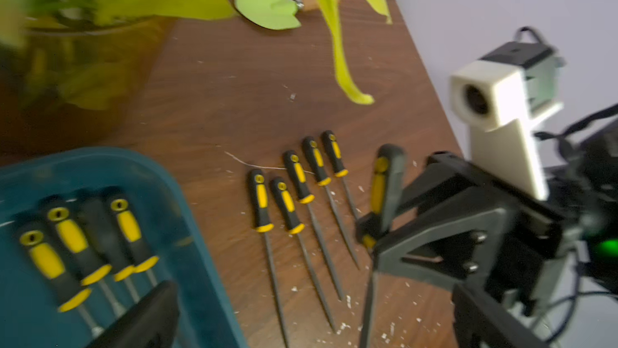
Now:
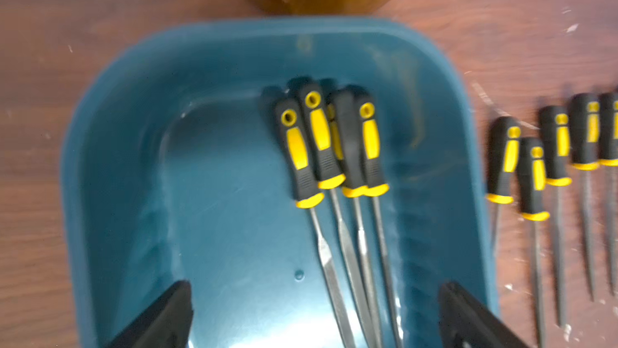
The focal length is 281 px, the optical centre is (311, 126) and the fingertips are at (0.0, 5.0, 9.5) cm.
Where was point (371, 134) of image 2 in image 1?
[128, 222]
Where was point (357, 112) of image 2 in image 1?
[108, 209]
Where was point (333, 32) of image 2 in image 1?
[59, 163]
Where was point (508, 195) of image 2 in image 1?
[269, 223]
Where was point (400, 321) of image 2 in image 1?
out of view
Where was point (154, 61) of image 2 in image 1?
out of view
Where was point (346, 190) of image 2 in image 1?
[114, 275]
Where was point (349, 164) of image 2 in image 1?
[111, 254]
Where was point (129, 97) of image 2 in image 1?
out of view
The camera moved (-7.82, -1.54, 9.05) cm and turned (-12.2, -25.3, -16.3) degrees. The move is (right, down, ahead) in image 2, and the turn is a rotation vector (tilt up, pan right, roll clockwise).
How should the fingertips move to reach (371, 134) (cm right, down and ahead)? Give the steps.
Match in image 1: (128, 222)
Lens distortion: small
Without the rotation = (128, 222) rotated by (12.2, 25.3, 16.3) degrees = (267, 120)
Shift in x = 267 − 371 = -104 px
Pixels from centre = 267 − 311 = -44 px
Depth = (focal length × move right − pixels from centre × move ahead) / shift = (281 × (-7.82) − (-44) × 9.05) / (-104) = (-2197.42 − (-398.2)) / (-104) = -1799.22 / (-104) = 17.3 cm
Right of the camera = (x − centre x) × depth / focal length = (371 − 311) × 17.3 / 281 = 3.7 cm
Down from the camera = (y − centre y) × depth / focal length = (134 − 126) × 17.3 / 281 = 0.5 cm
From the fingertips = (right, down, depth) − fingertips = (3.7, 0.5, 17.3) − (0.0, 5.0, 9.5) = (3.7, -4.5, 7.8) cm
Would the fingertips close on that exact spot? no
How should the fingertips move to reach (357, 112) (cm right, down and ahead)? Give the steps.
Match in image 1: (108, 209)
Lens distortion: small
Without the rotation = (108, 209) rotated by (12.2, 25.3, 16.3) degrees = (256, 105)
Shift in x = 256 − 357 = -101 px
Pixels from centre = 256 − 311 = -55 px
Depth = (focal length × move right − pixels from centre × move ahead) / shift = (281 × (-7.82) − (-55) × 9.05) / (-101) = (-2197.42 − (-497.75)) / (-101) = -1699.67 / (-101) = 16.8 cm
Right of the camera = (x − centre x) × depth / focal length = (357 − 311) × 16.8 / 281 = 2.8 cm
Down from the camera = (y − centre y) × depth / focal length = (112 − 126) × 16.8 / 281 = -0.8 cm
From the fingertips = (right, down, depth) − fingertips = (2.8, -0.8, 16.8) − (0.0, 5.0, 9.5) = (2.8, -5.8, 7.3) cm
Would the fingertips close on that exact spot? no
